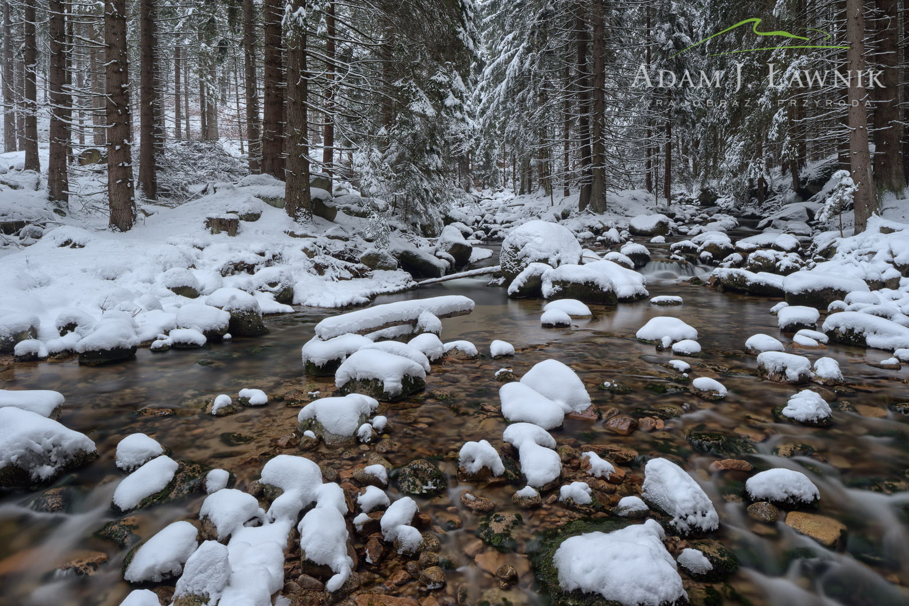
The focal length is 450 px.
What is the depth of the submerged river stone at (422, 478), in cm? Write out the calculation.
Endpoints: (397, 479), (446, 479)
Real size ≈ 36.7 cm
Size in the image = 446 - 397 = 49 px
Depth = focal length × real size / size in the image = 450 × 36.7 / 49 = 337.0 cm
